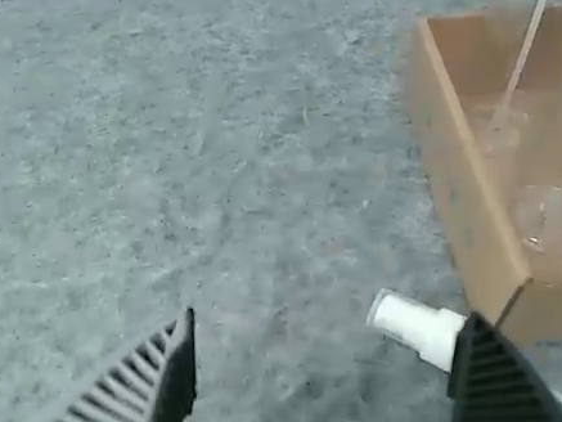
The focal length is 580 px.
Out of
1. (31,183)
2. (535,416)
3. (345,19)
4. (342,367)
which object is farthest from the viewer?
(345,19)

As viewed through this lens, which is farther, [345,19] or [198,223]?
[345,19]

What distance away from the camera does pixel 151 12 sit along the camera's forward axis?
0.41 m

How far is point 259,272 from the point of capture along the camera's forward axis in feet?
0.77

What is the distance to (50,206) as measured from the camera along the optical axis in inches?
10.58

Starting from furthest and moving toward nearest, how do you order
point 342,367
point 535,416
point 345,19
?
1. point 345,19
2. point 342,367
3. point 535,416

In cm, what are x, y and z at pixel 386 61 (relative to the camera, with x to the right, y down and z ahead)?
(6.2, -8.8, 34.8)

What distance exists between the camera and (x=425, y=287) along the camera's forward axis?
23.0cm

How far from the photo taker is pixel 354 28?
0.39 m

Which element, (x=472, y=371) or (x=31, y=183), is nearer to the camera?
(x=472, y=371)

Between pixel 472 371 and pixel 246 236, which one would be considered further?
pixel 246 236

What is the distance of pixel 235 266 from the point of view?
0.24 meters

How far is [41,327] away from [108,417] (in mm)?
149

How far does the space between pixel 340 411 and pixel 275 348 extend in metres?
0.03

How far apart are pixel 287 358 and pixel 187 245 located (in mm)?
66

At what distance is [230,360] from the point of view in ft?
0.70

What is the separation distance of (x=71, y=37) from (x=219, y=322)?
0.25m

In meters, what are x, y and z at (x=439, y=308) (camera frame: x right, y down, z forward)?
(0.060, 0.037, 0.224)

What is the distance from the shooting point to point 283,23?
0.40m

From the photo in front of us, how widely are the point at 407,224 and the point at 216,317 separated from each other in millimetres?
90

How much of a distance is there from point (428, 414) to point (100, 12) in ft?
1.11

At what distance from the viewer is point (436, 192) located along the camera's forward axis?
0.26 metres

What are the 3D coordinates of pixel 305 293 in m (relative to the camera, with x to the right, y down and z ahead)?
(0.010, 0.033, 0.228)
